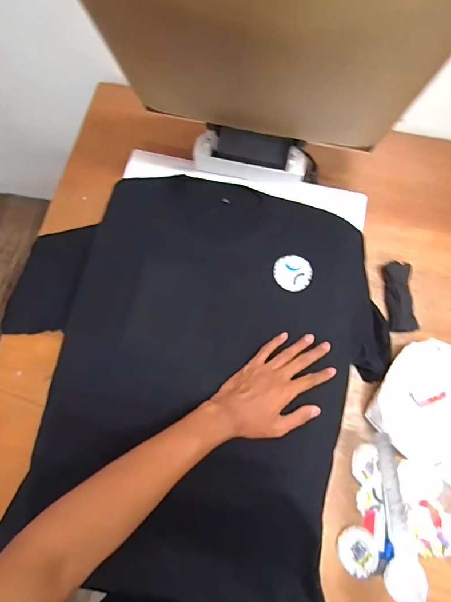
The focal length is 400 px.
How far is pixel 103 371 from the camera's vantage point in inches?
24.31

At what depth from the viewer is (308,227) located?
0.64m

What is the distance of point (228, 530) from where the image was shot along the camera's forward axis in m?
0.67

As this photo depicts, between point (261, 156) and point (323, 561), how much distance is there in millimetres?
671

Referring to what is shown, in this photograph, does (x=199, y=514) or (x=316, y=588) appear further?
(x=199, y=514)

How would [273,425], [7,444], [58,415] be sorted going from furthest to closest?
1. [7,444]
2. [58,415]
3. [273,425]

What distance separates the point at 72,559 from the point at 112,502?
2.07 inches

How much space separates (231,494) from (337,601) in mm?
216

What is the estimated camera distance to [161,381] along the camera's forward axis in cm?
65.6

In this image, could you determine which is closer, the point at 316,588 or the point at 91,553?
the point at 91,553

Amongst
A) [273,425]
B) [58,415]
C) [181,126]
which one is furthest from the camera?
[181,126]

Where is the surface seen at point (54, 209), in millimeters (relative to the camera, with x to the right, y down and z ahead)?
(-327, -175, 763)

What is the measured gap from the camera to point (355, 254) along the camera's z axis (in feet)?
2.15

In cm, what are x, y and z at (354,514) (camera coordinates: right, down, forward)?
(20.5, 33.7, 64.1)

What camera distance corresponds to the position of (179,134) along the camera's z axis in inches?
36.32

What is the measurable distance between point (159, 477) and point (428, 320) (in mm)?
514

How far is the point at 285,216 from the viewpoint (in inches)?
25.51

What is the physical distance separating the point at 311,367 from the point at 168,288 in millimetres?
256

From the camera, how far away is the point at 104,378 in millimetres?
618

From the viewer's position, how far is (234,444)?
70.1 cm

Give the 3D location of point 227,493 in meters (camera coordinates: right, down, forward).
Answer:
(0.004, 0.323, 0.685)

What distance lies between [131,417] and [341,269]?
1.335 ft
